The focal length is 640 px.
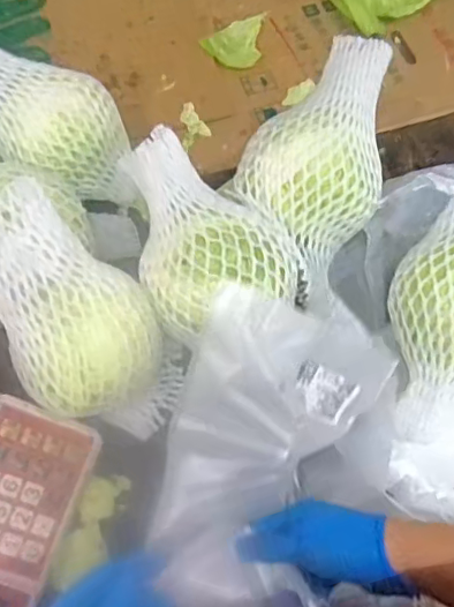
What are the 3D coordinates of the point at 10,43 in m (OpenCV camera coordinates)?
(-0.268, -0.324, 0.823)

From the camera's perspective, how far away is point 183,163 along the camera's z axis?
0.586m

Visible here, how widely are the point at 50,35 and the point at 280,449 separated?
2.036 ft

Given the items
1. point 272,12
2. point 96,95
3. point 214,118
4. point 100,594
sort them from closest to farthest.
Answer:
point 100,594 → point 96,95 → point 214,118 → point 272,12

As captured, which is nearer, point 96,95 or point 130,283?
point 130,283

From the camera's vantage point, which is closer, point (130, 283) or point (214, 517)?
point (214, 517)

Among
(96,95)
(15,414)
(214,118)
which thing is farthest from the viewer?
(214,118)

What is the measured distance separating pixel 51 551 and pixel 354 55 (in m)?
0.534

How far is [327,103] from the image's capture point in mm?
616

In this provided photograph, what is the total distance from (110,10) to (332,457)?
631 millimetres

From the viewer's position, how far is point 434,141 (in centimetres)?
77.4

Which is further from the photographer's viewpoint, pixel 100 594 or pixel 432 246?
pixel 432 246

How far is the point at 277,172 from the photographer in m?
0.607

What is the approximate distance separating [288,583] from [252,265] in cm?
25.6

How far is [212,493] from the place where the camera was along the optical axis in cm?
46.9

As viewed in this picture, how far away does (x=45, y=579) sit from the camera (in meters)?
0.545

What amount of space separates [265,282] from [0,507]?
0.954ft

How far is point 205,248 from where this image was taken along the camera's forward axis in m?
0.554

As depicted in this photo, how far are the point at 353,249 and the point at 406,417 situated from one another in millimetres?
200

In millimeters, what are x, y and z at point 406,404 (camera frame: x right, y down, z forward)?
(162, 91, 574)

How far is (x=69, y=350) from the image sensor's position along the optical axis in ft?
1.751

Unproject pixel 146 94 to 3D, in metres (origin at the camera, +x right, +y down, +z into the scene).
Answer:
(-0.095, -0.250, 0.781)

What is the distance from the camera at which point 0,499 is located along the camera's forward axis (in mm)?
540
